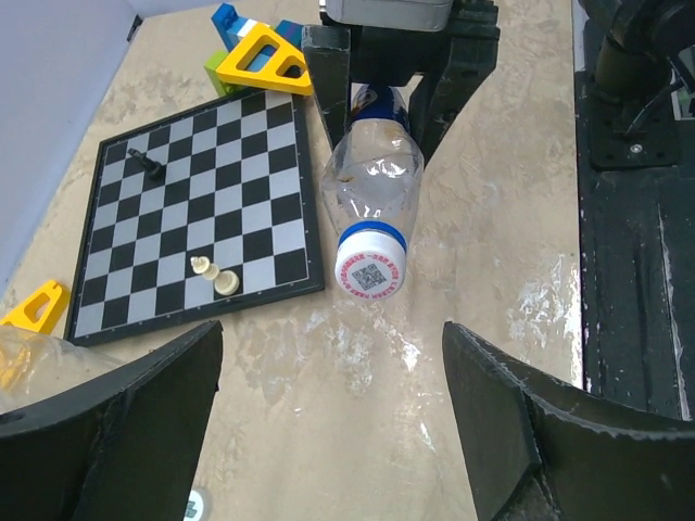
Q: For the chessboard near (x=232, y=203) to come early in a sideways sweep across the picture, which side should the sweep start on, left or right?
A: left
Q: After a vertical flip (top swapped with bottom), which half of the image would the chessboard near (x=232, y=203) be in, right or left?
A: left
